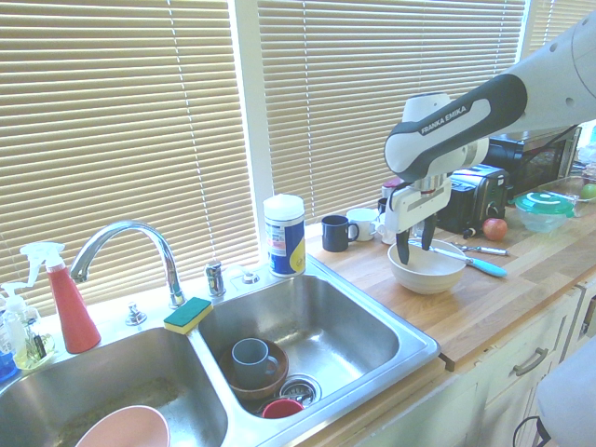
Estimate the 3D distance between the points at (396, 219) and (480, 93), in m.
0.300
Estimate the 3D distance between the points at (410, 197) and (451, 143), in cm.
21.7
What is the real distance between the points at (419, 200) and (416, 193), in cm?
2.7
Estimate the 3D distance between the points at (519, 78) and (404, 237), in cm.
39.2
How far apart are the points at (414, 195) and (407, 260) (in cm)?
15.1
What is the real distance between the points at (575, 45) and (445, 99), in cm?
27.2
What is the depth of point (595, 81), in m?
0.379
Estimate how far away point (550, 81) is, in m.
0.409
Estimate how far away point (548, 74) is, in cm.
41.0
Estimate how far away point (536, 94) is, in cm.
42.1
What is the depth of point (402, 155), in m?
0.589
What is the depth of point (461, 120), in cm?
49.1
